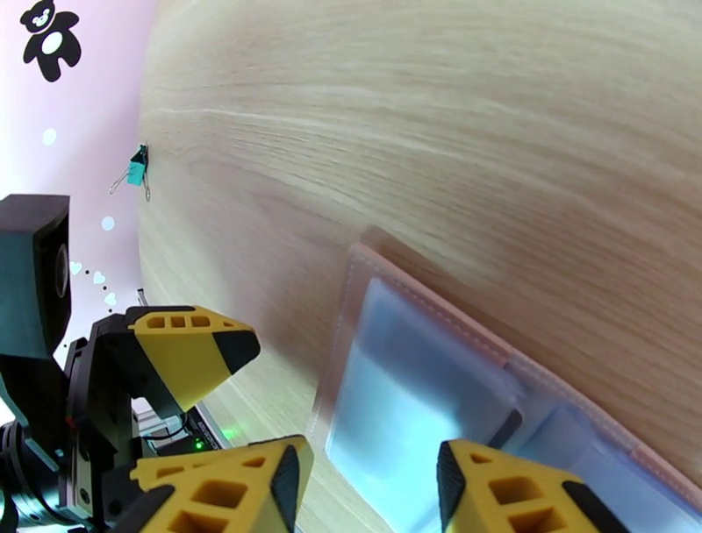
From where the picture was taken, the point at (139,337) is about 146 millimeters away.
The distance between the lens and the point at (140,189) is 379 millimeters.
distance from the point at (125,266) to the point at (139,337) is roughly 445 millimeters
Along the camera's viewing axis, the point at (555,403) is 79 millimeters out.
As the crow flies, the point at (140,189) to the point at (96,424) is 362 millimeters.
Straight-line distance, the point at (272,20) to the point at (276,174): 76 millimeters.
